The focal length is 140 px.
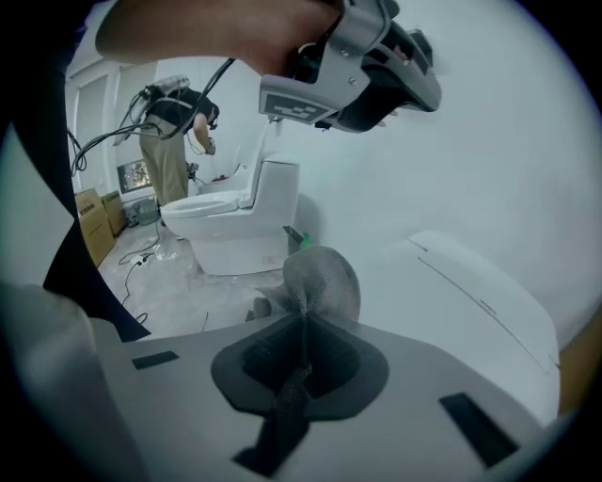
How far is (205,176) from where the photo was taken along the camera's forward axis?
1.797 metres

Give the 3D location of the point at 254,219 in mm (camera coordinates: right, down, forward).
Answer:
(-241, -108, 676)

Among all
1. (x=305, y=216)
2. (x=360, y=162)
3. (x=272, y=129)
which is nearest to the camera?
(x=360, y=162)

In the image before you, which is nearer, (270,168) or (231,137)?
(270,168)

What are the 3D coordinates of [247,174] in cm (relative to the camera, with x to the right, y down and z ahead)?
(-60.0, -72.5, 140.0)

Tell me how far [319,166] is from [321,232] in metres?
0.404

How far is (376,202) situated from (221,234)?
2.452 ft

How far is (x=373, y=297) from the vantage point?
14.9 cm

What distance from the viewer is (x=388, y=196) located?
477 mm

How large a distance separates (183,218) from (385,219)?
89.4 cm

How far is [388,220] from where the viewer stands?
1.618ft

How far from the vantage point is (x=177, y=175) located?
88.8 centimetres

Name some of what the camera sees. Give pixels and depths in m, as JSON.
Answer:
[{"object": "cloth", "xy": [320, 283], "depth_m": 0.120}]

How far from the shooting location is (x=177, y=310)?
572 millimetres

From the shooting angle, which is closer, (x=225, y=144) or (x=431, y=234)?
(x=431, y=234)

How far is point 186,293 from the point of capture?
674 millimetres

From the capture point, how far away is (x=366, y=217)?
1.927 feet

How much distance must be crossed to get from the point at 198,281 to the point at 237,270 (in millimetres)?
262
